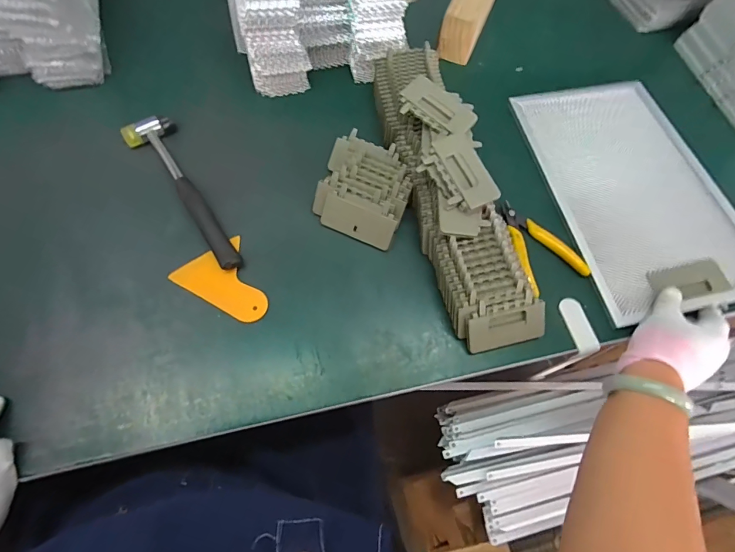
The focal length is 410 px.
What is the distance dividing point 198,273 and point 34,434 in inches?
8.04

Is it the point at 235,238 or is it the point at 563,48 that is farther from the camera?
the point at 563,48

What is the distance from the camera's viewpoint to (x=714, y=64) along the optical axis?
589 mm

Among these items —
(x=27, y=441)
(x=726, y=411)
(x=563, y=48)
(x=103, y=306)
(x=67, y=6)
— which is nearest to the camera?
(x=27, y=441)

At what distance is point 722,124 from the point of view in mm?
582

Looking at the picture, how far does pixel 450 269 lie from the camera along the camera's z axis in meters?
0.429

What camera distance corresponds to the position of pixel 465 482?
493mm

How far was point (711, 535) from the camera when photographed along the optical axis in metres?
0.741

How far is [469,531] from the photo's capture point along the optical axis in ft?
2.242

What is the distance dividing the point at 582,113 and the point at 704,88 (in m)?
0.214

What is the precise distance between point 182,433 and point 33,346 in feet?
0.562

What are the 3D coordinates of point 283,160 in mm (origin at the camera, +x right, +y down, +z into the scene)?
(-112, -153, 538)

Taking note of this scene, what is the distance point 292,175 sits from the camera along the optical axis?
1.748ft

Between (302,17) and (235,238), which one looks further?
(302,17)

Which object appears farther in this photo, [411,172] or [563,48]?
[563,48]

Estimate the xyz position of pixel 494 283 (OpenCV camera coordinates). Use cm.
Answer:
(13.1, 0.8, 41.9)

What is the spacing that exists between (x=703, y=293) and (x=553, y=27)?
0.484 metres

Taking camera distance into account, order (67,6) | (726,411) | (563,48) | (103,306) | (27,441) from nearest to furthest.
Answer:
(27,441) < (103,306) < (67,6) < (726,411) < (563,48)

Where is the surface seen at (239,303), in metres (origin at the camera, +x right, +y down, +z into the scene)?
(-0.138, 0.030, 0.437)

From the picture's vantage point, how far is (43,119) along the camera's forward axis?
528mm

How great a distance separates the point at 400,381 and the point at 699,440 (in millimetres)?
448

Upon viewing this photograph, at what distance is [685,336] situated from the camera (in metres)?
0.382

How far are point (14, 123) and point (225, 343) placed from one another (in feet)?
1.409
